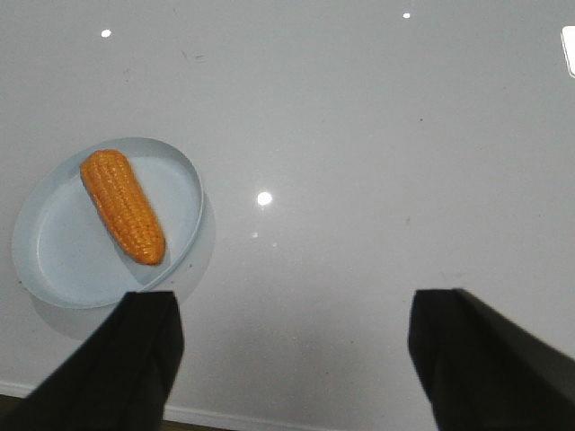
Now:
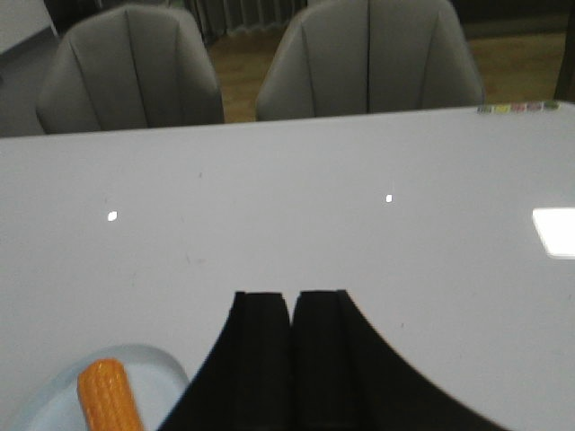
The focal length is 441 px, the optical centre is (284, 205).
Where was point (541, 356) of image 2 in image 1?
[564, 149]
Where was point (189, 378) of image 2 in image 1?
[196, 170]
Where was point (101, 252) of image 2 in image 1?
[88, 44]
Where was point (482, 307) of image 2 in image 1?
[508, 100]
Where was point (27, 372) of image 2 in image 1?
[28, 164]
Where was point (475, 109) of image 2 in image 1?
out of view
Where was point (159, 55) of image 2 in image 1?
out of view
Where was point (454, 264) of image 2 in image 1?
[484, 55]
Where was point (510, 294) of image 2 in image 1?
[542, 87]
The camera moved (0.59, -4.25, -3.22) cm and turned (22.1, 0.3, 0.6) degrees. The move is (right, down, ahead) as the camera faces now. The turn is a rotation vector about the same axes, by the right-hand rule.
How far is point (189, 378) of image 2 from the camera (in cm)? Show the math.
Same point in image 1: (196, 170)
Lens distortion: small
Corrected for the turn = (196, 170) rotated by (-22.1, -0.3, -0.6) degrees = (190, 346)
Disparity in y = 346 - 378 = -32 px
Pixels from centre = 346 - 205 = 141 px
Depth = (focal length * move down - pixels from centre * move ahead) / disparity = (441 * (-4.25) - 141 * (-3.22)) / (-32) = (-1874.25 - (-454.02)) / (-32) = -1420.23 / (-32) = 44.4 cm
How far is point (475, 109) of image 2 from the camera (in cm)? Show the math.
Same point in image 1: out of view, so can't triangulate
Depth by eye ~ 82.9 cm
